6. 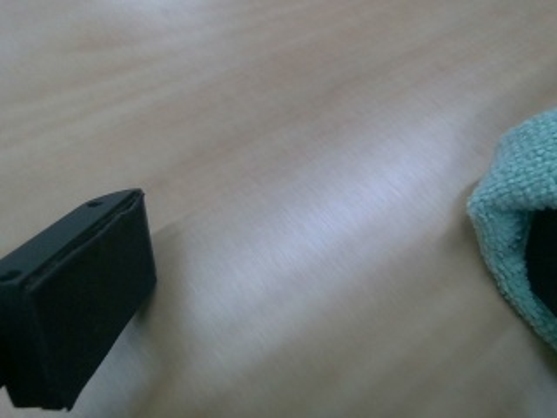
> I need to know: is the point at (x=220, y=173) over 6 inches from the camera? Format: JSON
{"estimate": false}
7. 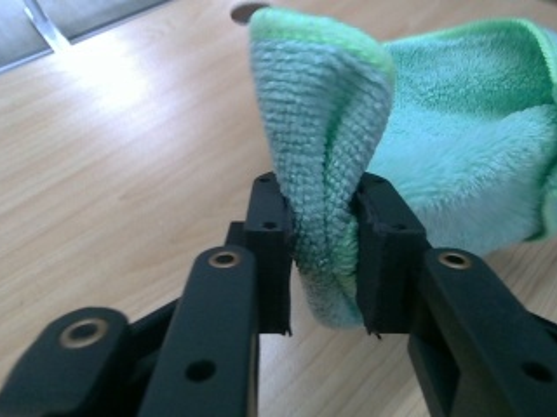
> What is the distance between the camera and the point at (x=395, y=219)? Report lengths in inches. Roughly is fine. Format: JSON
{"estimate_in": 3}
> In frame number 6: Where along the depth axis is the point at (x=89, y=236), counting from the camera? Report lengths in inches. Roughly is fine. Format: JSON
{"estimate_in": 3}
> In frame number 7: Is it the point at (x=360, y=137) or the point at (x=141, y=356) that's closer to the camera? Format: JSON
{"estimate": "point at (x=141, y=356)"}
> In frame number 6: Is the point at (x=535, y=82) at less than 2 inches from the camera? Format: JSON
{"estimate": false}
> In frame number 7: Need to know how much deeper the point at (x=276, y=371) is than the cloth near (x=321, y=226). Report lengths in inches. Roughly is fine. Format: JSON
{"estimate_in": 4}
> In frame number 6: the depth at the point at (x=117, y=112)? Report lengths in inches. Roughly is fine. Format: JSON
{"estimate_in": 5}
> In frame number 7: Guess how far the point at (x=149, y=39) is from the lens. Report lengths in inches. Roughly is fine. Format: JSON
{"estimate_in": 15}
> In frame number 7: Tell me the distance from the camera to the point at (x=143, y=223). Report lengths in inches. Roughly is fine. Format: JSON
{"estimate_in": 10}
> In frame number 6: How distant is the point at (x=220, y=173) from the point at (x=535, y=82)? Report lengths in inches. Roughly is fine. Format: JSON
{"estimate_in": 4}
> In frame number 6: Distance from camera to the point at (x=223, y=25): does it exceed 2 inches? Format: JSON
{"estimate": true}
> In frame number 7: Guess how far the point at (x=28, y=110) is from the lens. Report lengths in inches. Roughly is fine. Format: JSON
{"estimate_in": 13}
